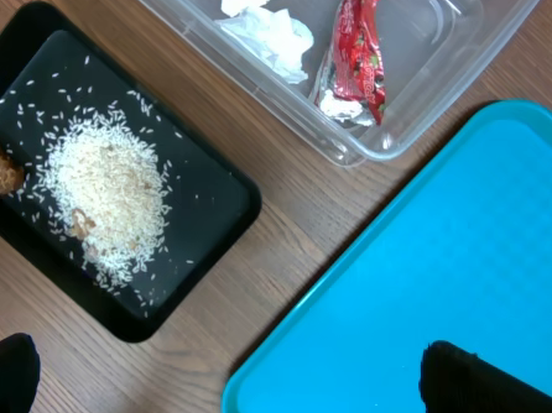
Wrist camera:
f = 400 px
How far is the teal tray at [482, 268] in front of your fingers, counting only the direction they point? [cm] No need to be exact. Format: JSON
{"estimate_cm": 25}
The teal tray at [482, 268], left or right of the fingertips, and how much? [cm] No need to be exact. Format: JSON Count left as positive.
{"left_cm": -24}
